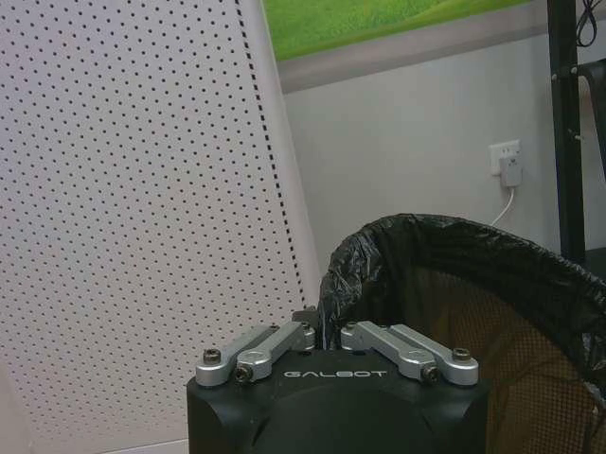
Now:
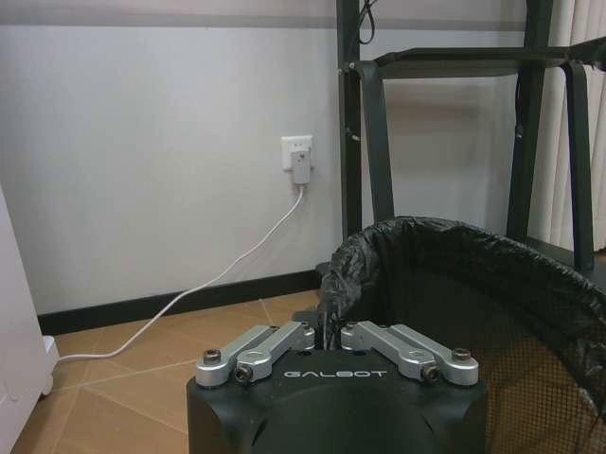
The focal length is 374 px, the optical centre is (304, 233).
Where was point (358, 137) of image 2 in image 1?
[580, 137]
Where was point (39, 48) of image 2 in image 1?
[300, 106]
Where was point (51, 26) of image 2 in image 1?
[308, 88]
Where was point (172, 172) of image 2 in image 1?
[396, 187]
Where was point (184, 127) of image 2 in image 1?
[405, 148]
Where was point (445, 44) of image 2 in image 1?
out of view
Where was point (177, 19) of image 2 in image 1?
[398, 61]
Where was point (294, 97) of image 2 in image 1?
[501, 108]
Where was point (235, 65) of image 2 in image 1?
[447, 89]
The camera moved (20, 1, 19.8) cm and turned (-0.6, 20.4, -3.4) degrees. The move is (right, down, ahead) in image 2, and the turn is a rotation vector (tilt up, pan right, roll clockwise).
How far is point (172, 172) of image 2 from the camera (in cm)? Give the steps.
In image 1: (396, 187)
Lens distortion: small
Corrected for the turn = (396, 187) rotated by (0.6, -20.4, 3.4) degrees = (264, 186)
Shift in x = 264 - 172 = 92 px
Pixels from centre = 264 - 304 = -40 px
Depth = (focal length · move right - pixels from centre · move ahead) / shift = (374 · 20 - (-40) · 19.8) / 92 = (7480 - (-792)) / 92 = 8272 / 92 = 89.9 cm
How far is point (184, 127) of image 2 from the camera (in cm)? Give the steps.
In image 1: (405, 148)
Lens distortion: small
Corrected for the turn = (405, 148) rotated by (0.6, -20.4, 3.4) degrees = (274, 149)
Shift in x = 274 - 184 = 90 px
Pixels from centre = 274 - 304 = -30 px
Depth = (focal length · move right - pixels from centre · move ahead) / shift = (374 · 20 - (-30) · 19.8) / 90 = (7480 - (-594)) / 90 = 8074 / 90 = 89.7 cm
